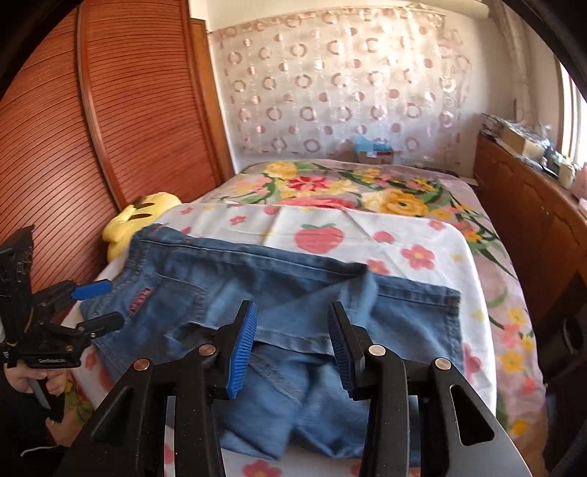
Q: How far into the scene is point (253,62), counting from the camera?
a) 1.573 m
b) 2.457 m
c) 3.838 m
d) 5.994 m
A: a
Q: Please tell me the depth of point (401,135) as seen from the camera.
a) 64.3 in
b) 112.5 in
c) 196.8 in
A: a
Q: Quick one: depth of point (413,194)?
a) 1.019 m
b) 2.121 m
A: a
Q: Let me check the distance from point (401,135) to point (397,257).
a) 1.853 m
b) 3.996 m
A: a
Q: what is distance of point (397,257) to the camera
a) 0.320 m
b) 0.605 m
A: a
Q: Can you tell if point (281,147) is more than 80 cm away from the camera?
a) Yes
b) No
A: a
